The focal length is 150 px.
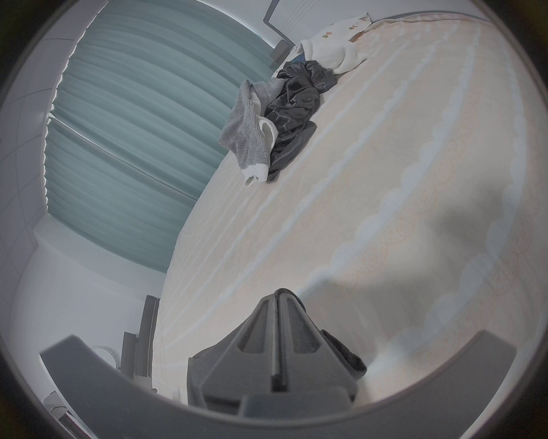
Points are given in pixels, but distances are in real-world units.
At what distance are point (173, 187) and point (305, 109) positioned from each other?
1.648 metres

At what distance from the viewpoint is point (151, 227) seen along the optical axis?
1589 mm

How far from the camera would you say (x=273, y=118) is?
0.805 ft

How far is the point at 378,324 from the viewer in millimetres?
69

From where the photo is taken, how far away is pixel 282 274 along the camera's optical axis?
15.0 cm

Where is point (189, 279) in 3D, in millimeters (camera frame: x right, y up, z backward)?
(-276, -194, -423)

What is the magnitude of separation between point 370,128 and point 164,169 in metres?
1.728

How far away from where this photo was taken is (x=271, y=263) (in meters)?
0.170

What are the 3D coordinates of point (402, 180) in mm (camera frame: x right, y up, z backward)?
(102, 31, -93)

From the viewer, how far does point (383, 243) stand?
90mm

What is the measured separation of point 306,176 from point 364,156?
0.255 ft

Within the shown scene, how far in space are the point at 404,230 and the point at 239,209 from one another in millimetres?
291

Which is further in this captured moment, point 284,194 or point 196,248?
point 196,248

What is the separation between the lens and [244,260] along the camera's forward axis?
21.8 centimetres

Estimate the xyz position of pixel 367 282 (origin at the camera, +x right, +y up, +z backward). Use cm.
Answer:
(6.5, -4.3, -8.8)

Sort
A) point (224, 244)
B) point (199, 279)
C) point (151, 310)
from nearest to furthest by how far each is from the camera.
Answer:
point (224, 244)
point (199, 279)
point (151, 310)

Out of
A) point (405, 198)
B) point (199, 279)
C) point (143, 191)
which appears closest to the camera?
point (405, 198)

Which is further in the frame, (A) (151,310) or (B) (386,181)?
(A) (151,310)

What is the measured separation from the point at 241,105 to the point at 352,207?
12.24 inches

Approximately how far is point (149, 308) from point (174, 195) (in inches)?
68.89

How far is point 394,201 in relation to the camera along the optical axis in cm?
9.3

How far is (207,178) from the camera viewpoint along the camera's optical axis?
1481 millimetres

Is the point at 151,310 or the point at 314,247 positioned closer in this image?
the point at 314,247
